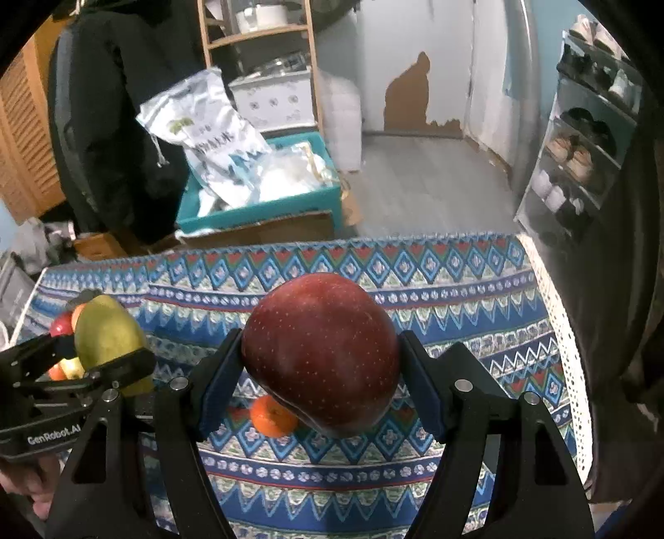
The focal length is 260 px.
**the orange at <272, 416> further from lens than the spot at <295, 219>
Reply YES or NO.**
NO.

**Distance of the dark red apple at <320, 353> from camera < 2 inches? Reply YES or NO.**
NO.

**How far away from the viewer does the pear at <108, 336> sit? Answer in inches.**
4.5 inches.

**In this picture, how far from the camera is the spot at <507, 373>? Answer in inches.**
8.9 inches.

